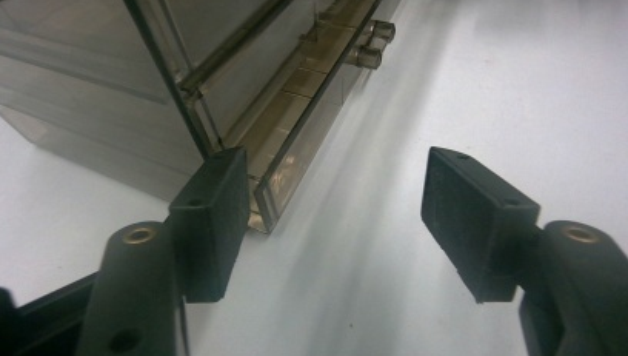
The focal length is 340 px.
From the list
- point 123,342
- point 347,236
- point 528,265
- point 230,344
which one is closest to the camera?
point 123,342

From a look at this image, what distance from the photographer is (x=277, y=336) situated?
11.4 cm

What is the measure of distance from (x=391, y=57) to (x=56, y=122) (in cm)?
17.4

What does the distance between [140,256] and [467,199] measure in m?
0.07

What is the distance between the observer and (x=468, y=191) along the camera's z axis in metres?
0.08

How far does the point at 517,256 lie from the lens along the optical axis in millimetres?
75

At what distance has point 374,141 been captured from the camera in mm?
164

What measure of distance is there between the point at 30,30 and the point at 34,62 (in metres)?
0.02

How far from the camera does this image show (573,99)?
17.4 cm

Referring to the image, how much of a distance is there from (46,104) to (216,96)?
0.252 ft

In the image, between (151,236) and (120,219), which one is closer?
(151,236)

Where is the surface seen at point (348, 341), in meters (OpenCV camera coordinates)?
(0.012, 0.055, 0.111)

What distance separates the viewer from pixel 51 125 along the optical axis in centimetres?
13.7

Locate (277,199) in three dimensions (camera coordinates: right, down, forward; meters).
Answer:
(-0.014, 0.009, 0.132)

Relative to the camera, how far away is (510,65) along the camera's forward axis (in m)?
0.19

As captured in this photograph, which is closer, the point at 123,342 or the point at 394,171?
the point at 123,342

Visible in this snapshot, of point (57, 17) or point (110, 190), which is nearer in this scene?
point (57, 17)

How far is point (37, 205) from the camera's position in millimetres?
153

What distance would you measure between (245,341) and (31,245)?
0.10m

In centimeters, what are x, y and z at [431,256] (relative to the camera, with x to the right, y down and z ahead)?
(4.5, 3.0, 12.8)

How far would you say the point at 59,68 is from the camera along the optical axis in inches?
3.85

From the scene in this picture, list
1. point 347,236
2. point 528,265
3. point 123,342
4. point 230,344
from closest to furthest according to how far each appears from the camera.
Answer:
1. point 123,342
2. point 528,265
3. point 230,344
4. point 347,236
